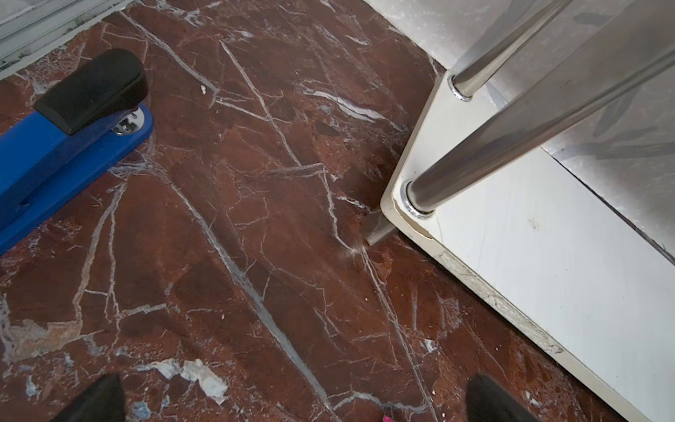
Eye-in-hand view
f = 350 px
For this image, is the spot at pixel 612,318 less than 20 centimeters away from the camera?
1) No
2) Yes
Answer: 1
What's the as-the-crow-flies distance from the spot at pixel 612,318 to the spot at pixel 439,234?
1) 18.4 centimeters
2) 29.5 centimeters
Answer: 1
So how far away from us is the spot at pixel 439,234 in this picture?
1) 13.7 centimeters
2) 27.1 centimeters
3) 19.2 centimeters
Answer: 2
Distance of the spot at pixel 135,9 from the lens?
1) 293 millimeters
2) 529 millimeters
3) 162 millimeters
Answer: 1
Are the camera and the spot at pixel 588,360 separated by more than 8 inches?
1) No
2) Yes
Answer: 2
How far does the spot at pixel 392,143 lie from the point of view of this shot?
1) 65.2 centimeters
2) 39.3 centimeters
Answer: 2
